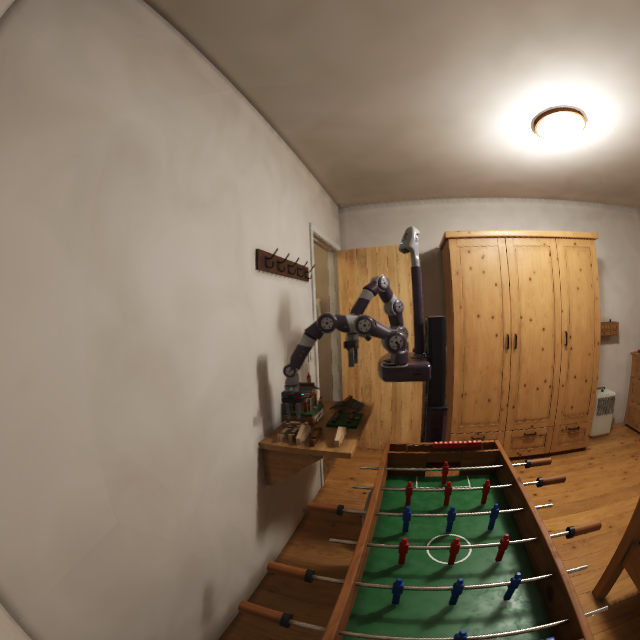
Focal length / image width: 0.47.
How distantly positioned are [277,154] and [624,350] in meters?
3.893

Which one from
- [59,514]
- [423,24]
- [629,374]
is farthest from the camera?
[629,374]

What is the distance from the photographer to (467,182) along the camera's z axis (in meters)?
2.257

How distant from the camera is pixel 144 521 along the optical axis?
620mm

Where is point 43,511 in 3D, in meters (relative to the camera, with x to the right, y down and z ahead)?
(-0.592, 0.410, 0.350)

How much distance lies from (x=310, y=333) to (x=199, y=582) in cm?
114.8

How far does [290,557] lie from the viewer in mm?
1346

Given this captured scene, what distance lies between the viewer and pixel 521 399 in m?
2.077

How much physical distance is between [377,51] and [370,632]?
1.911m

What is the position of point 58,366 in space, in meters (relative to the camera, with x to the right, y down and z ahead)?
(-0.565, 0.101, 0.471)

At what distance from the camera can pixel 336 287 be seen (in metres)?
2.932

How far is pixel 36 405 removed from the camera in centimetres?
40.5

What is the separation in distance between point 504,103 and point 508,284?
1420mm

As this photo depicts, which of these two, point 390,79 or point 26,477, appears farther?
point 390,79

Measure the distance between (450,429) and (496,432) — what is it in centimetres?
42.2

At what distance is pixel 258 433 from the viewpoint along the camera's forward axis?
131.2 centimetres

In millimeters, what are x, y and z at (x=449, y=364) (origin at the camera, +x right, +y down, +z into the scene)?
(1173, 403, 2533)

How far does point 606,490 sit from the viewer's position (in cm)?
123.5

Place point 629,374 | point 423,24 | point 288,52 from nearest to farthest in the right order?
point 423,24 < point 288,52 < point 629,374

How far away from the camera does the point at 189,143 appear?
874 mm

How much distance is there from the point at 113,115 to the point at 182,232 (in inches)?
17.64

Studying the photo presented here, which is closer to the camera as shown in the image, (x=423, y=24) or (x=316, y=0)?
(x=316, y=0)

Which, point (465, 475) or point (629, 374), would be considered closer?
point (465, 475)
